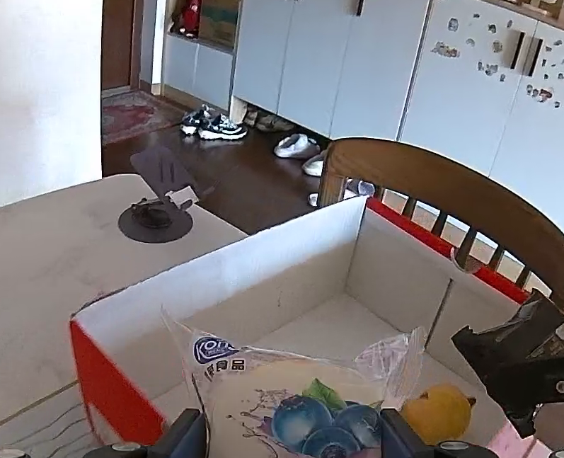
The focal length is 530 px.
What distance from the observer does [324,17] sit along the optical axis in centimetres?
211.7

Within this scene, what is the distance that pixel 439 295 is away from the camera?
433mm

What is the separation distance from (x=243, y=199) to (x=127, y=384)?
189.7 cm

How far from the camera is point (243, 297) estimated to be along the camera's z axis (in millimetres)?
378

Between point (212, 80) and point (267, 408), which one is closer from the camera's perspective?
point (267, 408)

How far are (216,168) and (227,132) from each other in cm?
29.3

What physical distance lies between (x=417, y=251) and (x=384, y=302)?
2.51 inches

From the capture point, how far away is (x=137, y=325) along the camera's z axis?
31.2 cm

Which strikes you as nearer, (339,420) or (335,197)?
(339,420)

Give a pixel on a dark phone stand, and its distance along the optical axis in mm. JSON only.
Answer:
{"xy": [158, 219], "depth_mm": 565}

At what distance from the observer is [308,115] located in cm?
235.1

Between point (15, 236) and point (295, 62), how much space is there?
1962mm

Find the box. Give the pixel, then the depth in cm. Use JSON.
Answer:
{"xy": [399, 275], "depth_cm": 45.3}

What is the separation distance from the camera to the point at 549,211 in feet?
5.650

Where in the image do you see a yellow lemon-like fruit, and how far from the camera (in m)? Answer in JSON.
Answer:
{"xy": [436, 414], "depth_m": 0.326}

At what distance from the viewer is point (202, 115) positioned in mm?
2559

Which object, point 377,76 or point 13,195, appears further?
point 377,76

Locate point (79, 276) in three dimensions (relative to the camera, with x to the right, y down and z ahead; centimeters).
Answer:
(-18.8, 4.1, 46.9)

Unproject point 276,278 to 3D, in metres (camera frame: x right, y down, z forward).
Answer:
(-0.004, 0.037, 0.402)

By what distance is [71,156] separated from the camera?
1.284m

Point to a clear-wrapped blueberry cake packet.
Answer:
[296,432]
